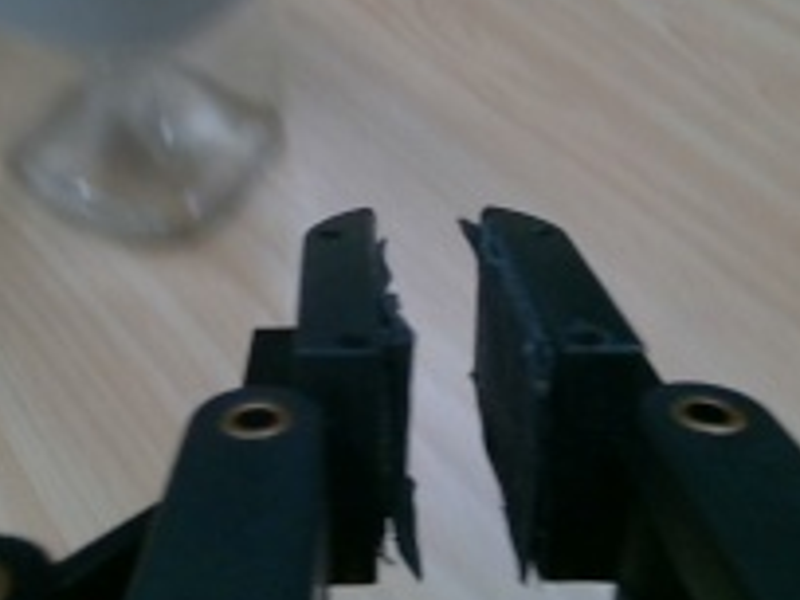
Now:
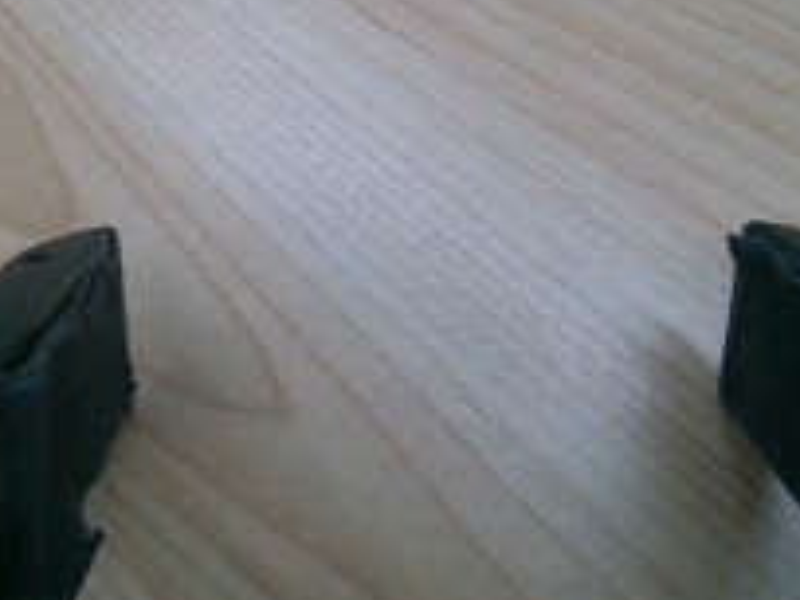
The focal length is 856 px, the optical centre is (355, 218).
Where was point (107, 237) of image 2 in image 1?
on the gripper
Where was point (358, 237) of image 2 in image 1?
out of view
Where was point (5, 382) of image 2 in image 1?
on the gripper
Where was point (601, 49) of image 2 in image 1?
out of view
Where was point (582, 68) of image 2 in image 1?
out of view
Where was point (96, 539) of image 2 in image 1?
on the gripper
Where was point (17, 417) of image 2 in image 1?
on the gripper
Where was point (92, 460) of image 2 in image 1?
on the gripper
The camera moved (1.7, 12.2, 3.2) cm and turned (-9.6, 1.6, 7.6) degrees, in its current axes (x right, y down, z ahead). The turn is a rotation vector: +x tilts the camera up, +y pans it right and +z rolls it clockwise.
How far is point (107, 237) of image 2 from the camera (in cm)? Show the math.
In image 1: it moves with the camera, so can't triangulate
Estimated depth ≈ 8.8 cm
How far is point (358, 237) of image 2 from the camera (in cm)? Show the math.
In image 1: out of view, so can't triangulate
Estimated depth ≈ 11.5 cm
